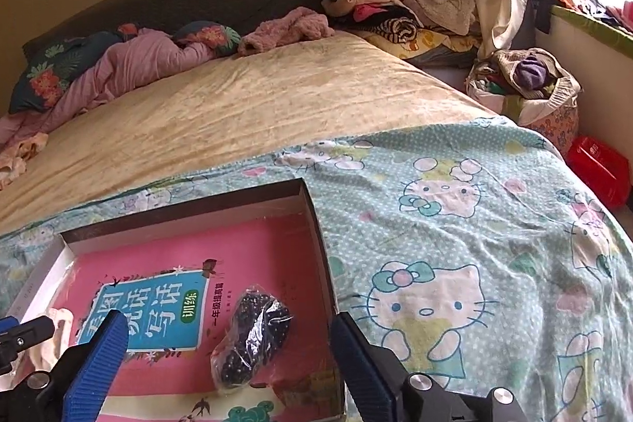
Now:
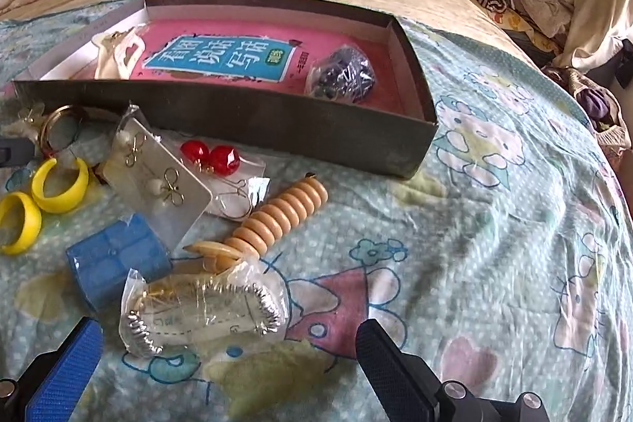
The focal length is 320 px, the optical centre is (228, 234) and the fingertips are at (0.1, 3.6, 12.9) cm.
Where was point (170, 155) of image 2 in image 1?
out of view
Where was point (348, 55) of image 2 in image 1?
[253, 307]
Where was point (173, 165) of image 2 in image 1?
out of view
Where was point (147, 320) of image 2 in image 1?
out of view
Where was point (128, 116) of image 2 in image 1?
out of view
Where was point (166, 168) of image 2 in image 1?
out of view
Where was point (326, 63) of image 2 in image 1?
[235, 324]
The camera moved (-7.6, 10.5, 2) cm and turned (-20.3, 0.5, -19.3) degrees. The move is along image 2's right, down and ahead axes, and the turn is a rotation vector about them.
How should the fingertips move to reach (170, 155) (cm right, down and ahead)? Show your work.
Same point in image 1: out of view, so can't triangulate
Depth by eye ≈ 14.9 cm
Right of the camera ≈ -2.8 cm
Down from the camera ≈ -3.8 cm
From the fingertips = (right, down, depth) - fingertips = (-2.8, -3.8, 14.9) - (0.1, 3.6, 12.9) = (-2.9, -7.4, 2.0) cm
Would closing now pinch that exact spot? no
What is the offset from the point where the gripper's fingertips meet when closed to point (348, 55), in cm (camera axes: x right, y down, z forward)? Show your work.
Same point in image 1: (253, 307)
Lens distortion: too large to triangulate
Depth by eye ≈ 18.8 cm
Right of the camera ≈ 8.4 cm
Down from the camera ≈ -12.6 cm
From the fingertips = (right, down, depth) - fingertips = (8.4, -12.6, 18.8) - (0.1, 3.6, 12.9) = (8.3, -16.2, 5.9) cm
Would closing now pinch that exact spot? no
